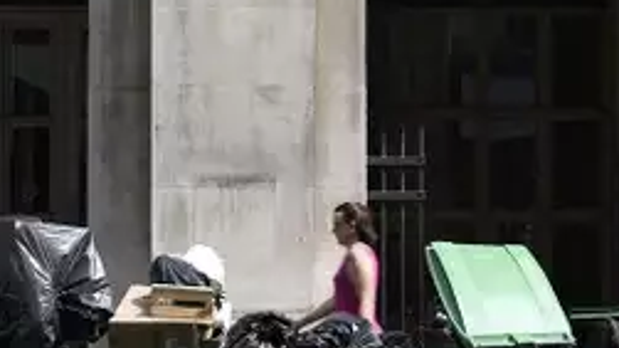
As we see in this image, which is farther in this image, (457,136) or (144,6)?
(457,136)

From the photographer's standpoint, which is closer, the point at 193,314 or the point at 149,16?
the point at 193,314

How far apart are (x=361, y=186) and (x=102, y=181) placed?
1.68 metres

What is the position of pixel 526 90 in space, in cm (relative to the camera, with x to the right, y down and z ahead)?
(171, -66, 1423)

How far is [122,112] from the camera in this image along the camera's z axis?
462 inches

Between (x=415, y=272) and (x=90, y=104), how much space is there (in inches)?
109

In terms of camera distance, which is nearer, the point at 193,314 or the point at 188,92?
the point at 193,314

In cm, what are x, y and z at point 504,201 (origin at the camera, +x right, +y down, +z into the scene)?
(153, 21, 1416)

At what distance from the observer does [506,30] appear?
46.5 feet

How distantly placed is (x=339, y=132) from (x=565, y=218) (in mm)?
2953

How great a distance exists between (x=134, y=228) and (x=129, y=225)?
0.12 ft

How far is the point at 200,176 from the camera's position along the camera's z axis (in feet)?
37.2

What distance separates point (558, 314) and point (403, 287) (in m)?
3.64

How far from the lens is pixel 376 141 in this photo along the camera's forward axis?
13874 millimetres

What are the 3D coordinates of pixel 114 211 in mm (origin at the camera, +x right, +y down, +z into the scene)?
(-1256, 240, 11714)

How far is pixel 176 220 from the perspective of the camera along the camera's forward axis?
11326 millimetres

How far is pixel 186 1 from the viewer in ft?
37.5

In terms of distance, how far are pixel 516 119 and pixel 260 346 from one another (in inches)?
202

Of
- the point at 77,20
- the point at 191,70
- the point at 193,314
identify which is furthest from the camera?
the point at 77,20

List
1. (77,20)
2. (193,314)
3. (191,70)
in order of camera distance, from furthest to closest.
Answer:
(77,20) → (191,70) → (193,314)

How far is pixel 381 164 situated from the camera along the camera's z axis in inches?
449

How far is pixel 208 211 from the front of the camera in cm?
1131

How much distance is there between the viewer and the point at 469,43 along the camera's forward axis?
1410 centimetres
